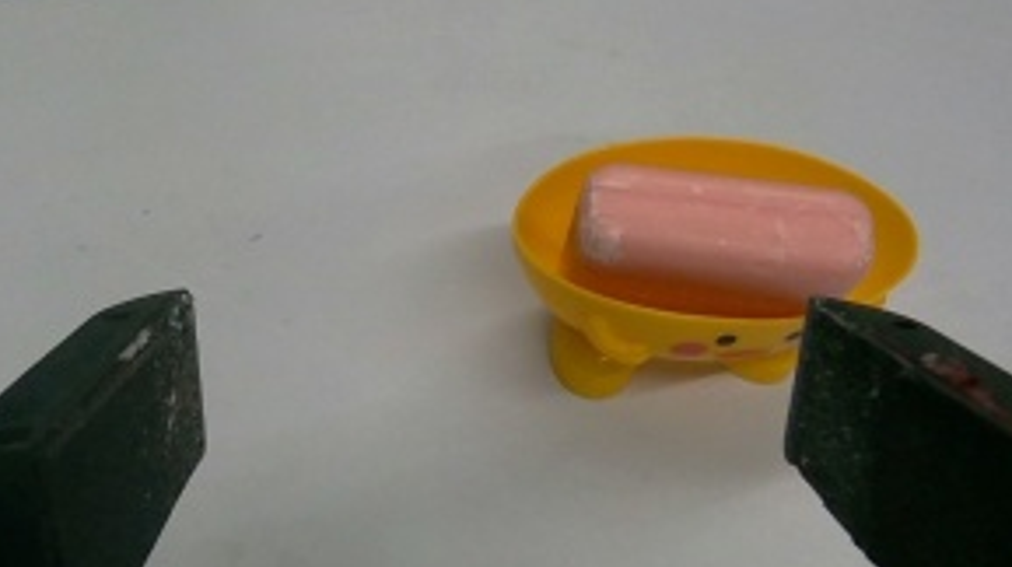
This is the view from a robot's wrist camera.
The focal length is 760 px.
[request] Would pulling the soap bar to the left bring it closer to the centre of the photo? Format: JSON
[reply] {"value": "yes"}
[request] Which side should I shove the soap bar from, left or right, so it slides out of the frame across the closer side edge? Format: JSON
[reply] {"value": "left"}
